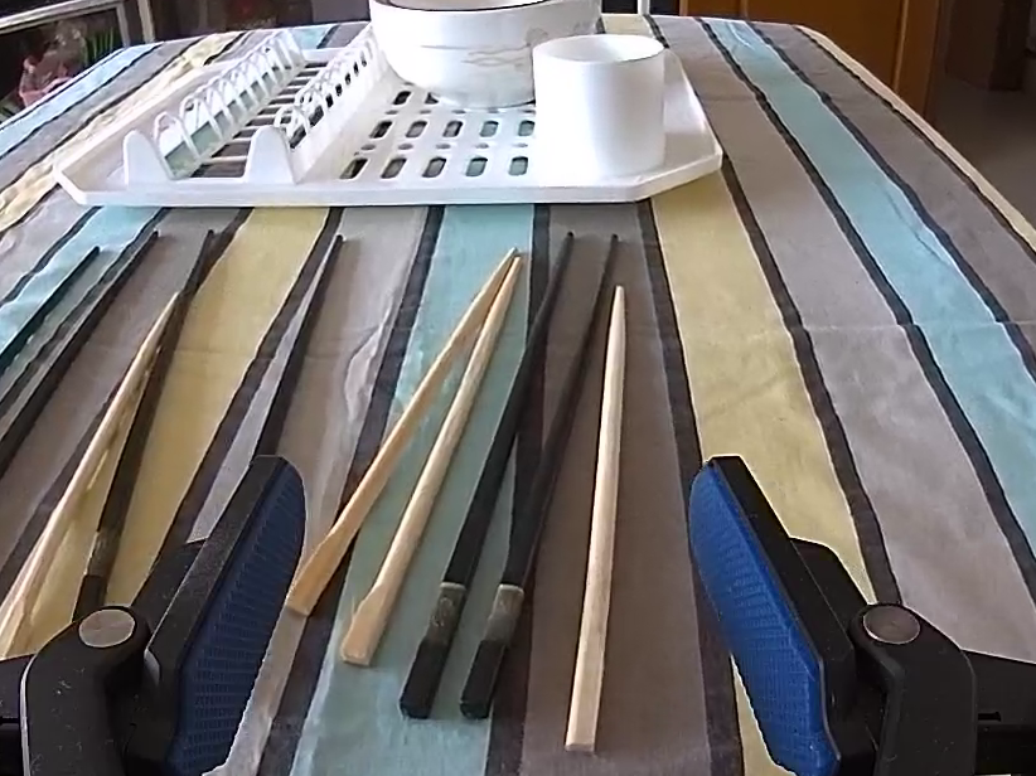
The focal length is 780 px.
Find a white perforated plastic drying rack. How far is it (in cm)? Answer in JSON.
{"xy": [332, 105], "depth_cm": 47.4}
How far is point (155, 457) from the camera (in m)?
0.24
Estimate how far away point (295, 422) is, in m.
0.26
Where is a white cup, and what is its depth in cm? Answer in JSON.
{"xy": [598, 88], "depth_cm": 36.2}
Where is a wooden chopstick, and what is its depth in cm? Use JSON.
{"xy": [584, 708], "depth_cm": 16.2}
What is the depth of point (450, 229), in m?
0.37
